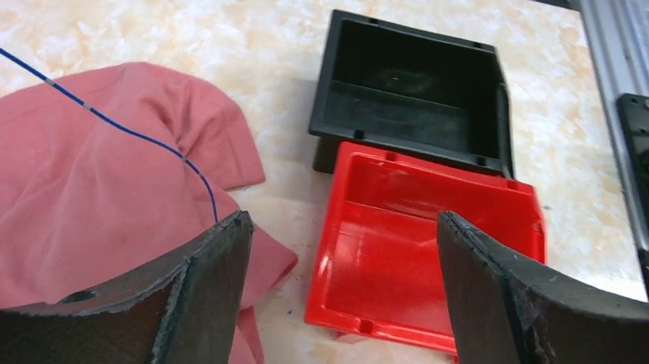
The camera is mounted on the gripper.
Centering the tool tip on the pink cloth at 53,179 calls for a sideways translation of twenty-one centimetres left.
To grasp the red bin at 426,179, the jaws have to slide right.
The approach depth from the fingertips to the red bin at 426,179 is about ten centimetres.
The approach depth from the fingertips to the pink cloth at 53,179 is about ten centimetres.
